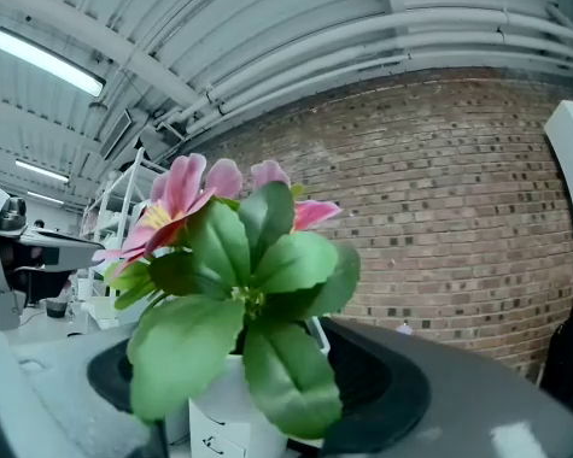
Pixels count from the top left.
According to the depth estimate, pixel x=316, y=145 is 1243 millimetres from the camera.
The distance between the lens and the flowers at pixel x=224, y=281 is 88 millimetres.
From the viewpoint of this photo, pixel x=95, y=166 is 2179 millimetres away.
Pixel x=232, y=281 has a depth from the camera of 88 millimetres.
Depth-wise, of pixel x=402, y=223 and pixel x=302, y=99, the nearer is pixel x=402, y=223.
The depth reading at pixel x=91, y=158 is 1976 millimetres.
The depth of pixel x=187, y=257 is 86 millimetres.
